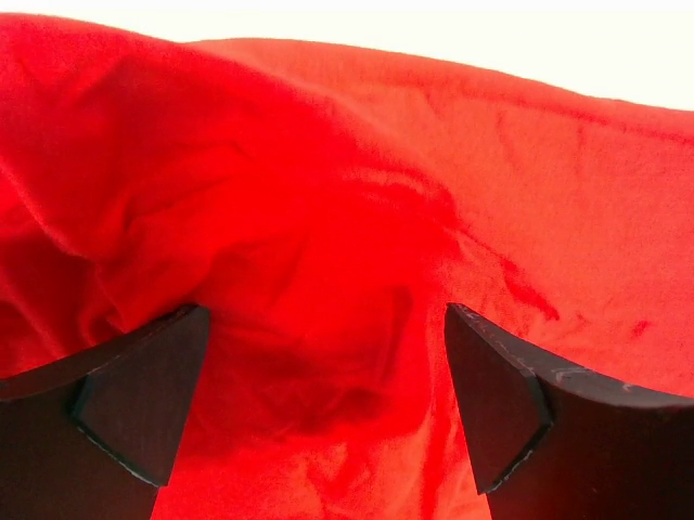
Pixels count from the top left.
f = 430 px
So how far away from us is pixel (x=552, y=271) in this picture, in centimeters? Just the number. 18.0
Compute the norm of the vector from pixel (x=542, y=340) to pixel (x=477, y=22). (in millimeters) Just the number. 134
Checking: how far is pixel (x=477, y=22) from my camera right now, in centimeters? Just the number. 14.8
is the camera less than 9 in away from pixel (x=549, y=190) Yes.
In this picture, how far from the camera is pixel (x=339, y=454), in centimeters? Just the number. 17.3
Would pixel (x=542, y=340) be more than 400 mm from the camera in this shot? No.
